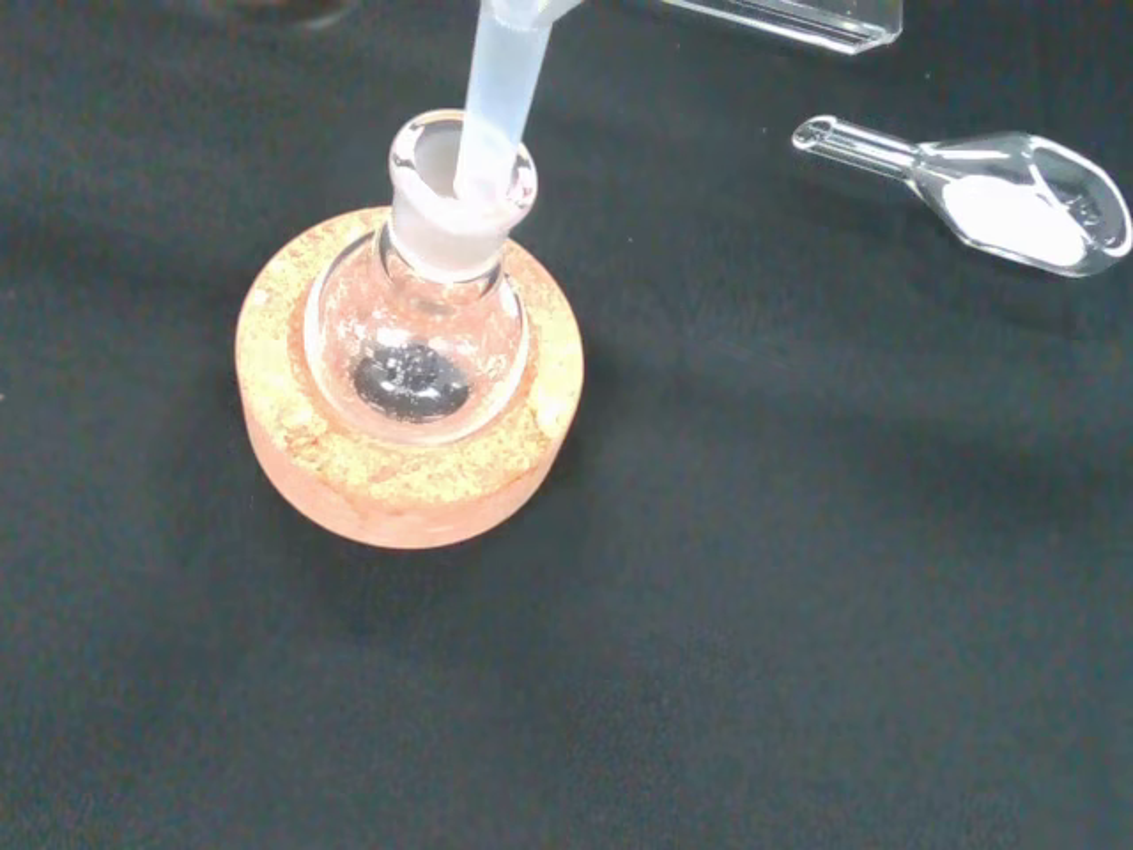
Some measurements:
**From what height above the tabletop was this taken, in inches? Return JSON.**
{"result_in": 9.6}

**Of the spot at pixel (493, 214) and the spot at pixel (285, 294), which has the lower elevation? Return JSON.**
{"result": "spot at pixel (285, 294)"}

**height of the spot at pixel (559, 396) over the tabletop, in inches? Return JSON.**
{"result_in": 1.1}

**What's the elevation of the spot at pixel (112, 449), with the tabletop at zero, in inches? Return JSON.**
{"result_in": 0.0}

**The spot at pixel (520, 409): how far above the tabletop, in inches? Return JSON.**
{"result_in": 1.1}

